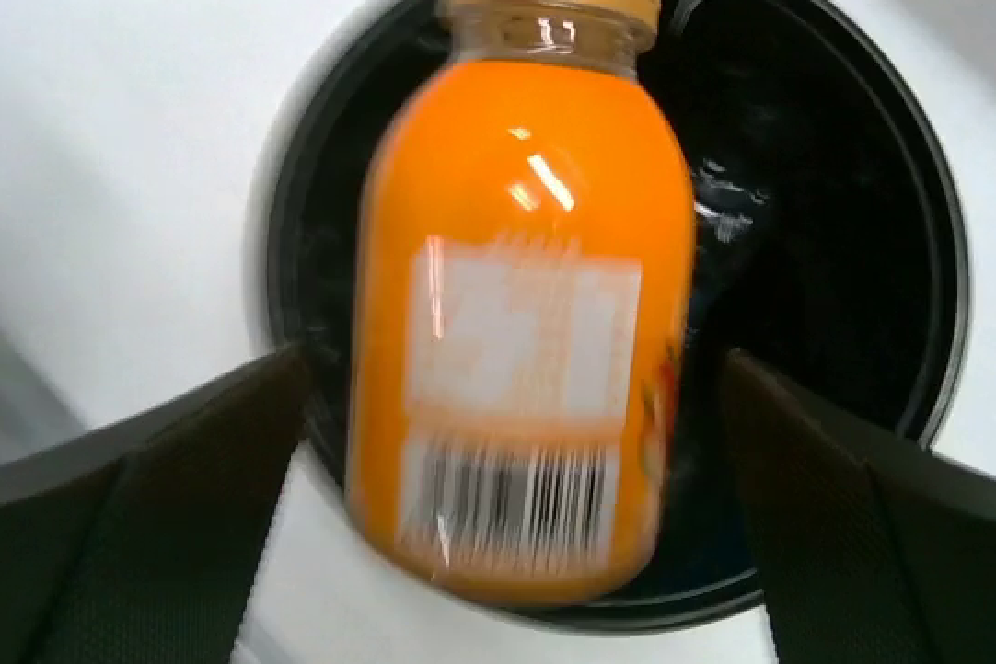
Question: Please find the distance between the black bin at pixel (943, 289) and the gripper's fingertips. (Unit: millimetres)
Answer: roughly 168mm

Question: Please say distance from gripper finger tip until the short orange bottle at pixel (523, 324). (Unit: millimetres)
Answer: It's 32mm.

